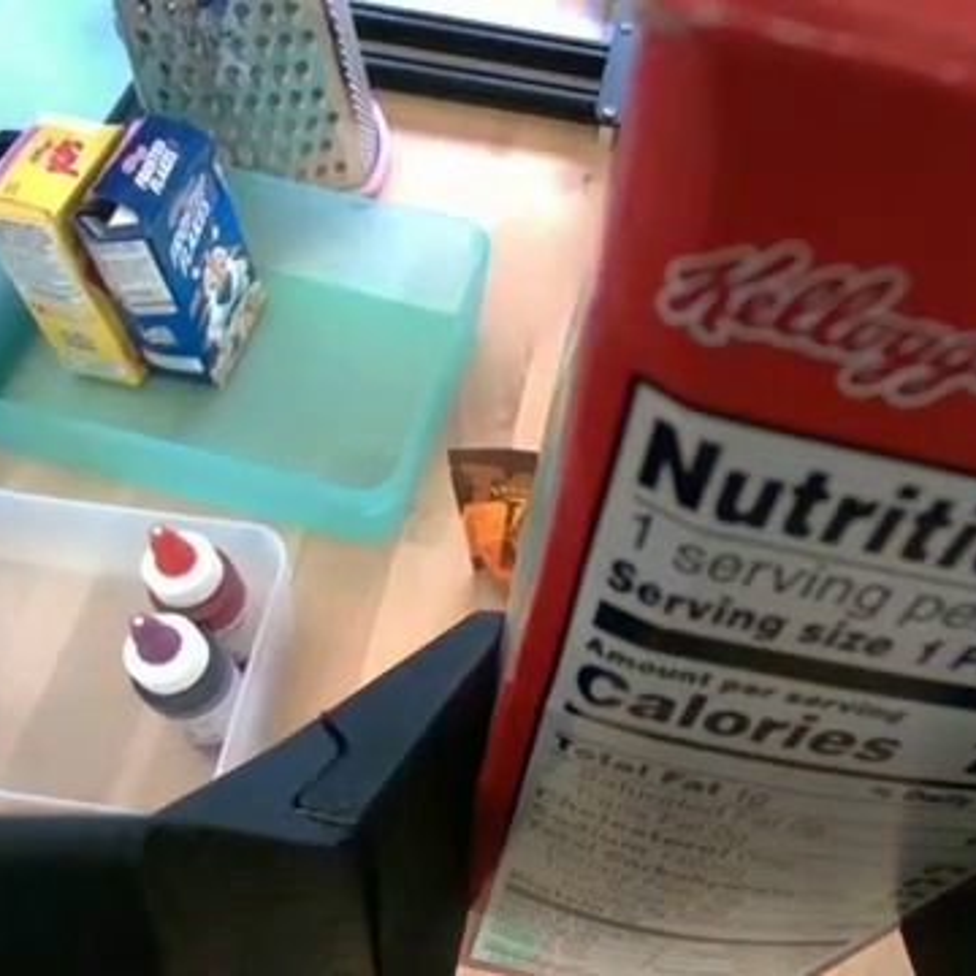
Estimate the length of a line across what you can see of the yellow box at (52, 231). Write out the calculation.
Actual size ≈ 12.4 cm
Edge pixels: (41, 123), (66, 363)
Size in the image = √((66 − 41)² + (363 − 123)²) = 241 px
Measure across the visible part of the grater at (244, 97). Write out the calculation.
Actual size ≈ 13.6 cm
Edge pixels: (139, 97), (372, 97)
Size in the image = 372 − 139 = 233 px
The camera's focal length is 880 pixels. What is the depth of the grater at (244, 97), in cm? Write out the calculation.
Distance = focal length × actual size / size in the image = 880 × 13.6 / 233 = 51.4 cm
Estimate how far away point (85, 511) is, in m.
0.395
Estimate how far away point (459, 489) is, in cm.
37.6
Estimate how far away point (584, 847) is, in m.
0.070
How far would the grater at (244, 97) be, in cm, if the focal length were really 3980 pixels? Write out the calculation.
Distance = focal length × actual size / size in the image = 3980 × 13.6 / 233 = 232.3 cm
